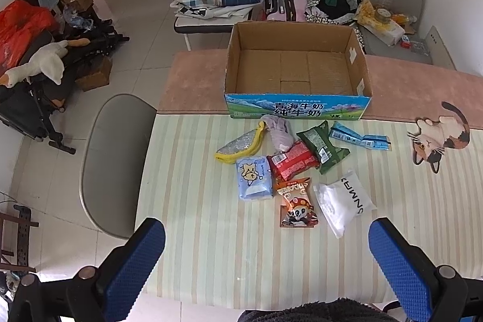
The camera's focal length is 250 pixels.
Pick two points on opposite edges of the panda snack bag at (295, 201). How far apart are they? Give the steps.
Physical size ≈ 10.1 cm
Edge pixels: (293, 180), (299, 227)
Size in the image = √((299 - 293)² + (227 - 180)²) = 47 px
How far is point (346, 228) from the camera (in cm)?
51.0
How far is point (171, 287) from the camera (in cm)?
45.8
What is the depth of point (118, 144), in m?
0.522
